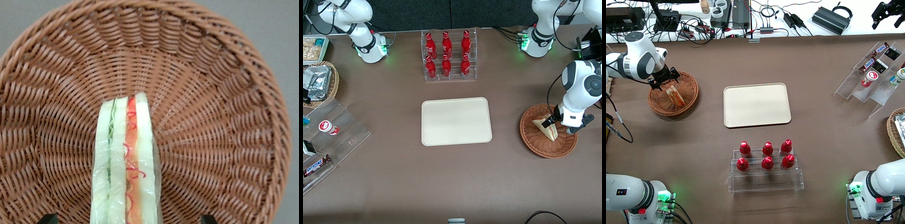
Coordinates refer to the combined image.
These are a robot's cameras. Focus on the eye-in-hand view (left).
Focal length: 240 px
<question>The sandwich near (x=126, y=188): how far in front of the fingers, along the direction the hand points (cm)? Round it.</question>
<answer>2 cm</answer>
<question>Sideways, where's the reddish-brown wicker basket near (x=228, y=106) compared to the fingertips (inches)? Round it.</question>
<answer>right 4 in</answer>
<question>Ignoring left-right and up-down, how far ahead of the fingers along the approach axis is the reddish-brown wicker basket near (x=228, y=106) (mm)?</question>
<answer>105 mm</answer>
